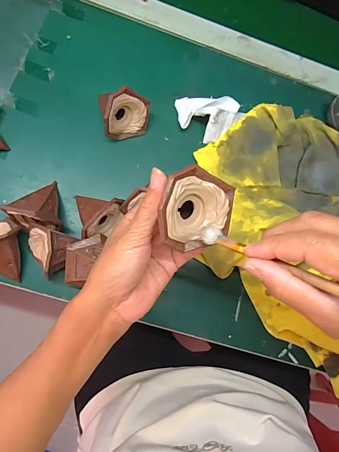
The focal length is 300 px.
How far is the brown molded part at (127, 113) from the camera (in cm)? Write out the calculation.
Opposite edges: (123, 86), (123, 140)
Actual size ≈ 6.9 cm
Size in the image = 140 - 86 = 54 px
Depth = focal length * actual size / size in the image = 300 * 6.9 / 54 = 38.3 cm
